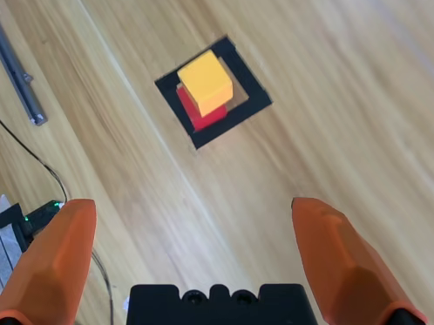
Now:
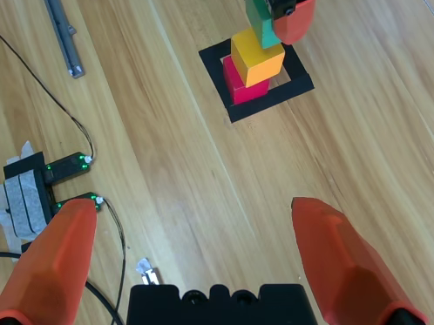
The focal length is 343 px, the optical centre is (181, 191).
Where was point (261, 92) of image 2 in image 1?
[220, 115]
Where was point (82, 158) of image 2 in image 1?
[57, 205]
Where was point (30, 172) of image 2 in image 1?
[9, 226]
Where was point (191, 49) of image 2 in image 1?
[146, 80]
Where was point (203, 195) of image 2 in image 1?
[178, 226]
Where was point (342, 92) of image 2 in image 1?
[301, 103]
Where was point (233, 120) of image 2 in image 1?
[197, 146]
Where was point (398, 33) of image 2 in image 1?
[348, 35]
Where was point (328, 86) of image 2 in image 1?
[286, 99]
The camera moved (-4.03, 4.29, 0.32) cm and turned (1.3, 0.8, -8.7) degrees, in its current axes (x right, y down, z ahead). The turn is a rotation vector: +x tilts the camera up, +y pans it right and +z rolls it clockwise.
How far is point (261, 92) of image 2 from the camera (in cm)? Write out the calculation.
Same point in image 1: (220, 115)
Lens distortion: small
With the camera's turn undone = (220, 115) rotated by (-1.3, -0.8, 8.7) degrees = (225, 130)
Shift in y = 130 − 92 = 38 px
Pixels from centre = 130 − 191 = -61 px
Depth = (focal length × move down − pixels from centre × move ahead) / shift = (343 × 4.29 − (-61) × 0.32) / 38 = (1471.47 − (-19.52)) / 38 = 1490.99 / 38 = 39.2 cm
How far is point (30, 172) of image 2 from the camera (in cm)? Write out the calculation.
Same point in image 1: (9, 226)
Lens distortion: small
With the camera's turn undone = (9, 226) rotated by (-1.3, -0.8, 8.7) degrees = (-1, 207)
Shift in y = 207 − 172 = 35 px
Pixels from centre = 207 − 191 = 16 px
Depth = (focal length × move down − pixels from centre × move ahead) / shift = (343 × 4.29 − 16 × 0.32) / 35 = (1471.47 − 5.12) / 35 = 1466.35 / 35 = 41.9 cm
